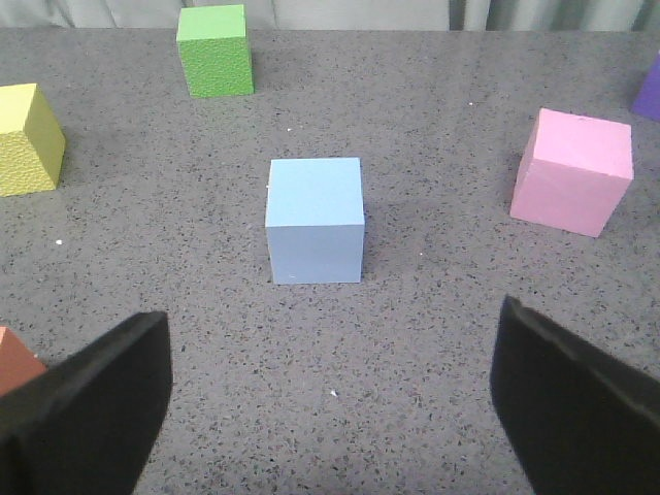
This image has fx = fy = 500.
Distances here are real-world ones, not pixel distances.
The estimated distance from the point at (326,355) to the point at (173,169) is 8.4 inches.
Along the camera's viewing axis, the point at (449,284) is 13.7 inches out.
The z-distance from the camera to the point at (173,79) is 20.4 inches.
